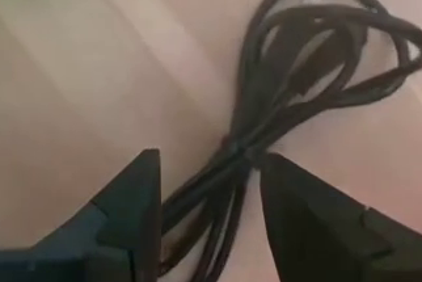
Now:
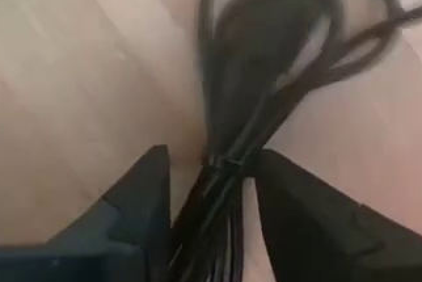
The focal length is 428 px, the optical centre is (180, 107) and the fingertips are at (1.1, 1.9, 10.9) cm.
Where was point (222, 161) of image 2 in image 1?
[236, 146]
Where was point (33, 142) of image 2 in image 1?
[81, 138]
